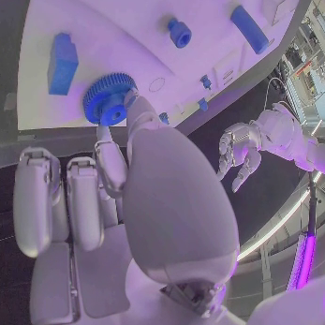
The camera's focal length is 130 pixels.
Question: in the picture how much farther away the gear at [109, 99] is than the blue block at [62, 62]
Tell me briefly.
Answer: About 2.6 inches.

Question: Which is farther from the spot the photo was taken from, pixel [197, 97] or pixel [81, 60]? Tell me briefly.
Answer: Pixel [197, 97] lies farther out.

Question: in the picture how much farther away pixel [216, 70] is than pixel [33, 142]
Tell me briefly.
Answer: Estimated 3.3 inches.

